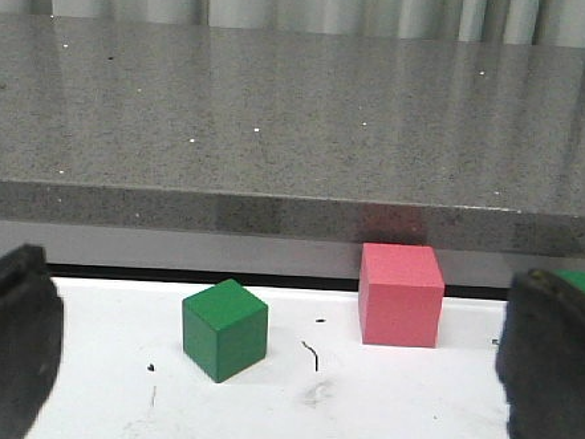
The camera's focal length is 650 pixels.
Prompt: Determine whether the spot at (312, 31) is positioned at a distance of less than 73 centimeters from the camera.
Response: no

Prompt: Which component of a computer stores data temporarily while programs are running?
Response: Random-access memory (RAM).

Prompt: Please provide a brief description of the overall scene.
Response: A green block and a pinkish-red block rest on a marked white surface, and part of another green object is visible at the right edge. Dark, blurred shapes, probably the gripper's fingers, appear on both sides. Behind the blocks is a raised, speckled grey-brown slab, with a pale, vertically ridged surface beyond it.

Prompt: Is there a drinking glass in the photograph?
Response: No, there is not.

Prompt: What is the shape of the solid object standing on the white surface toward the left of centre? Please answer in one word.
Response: Cube

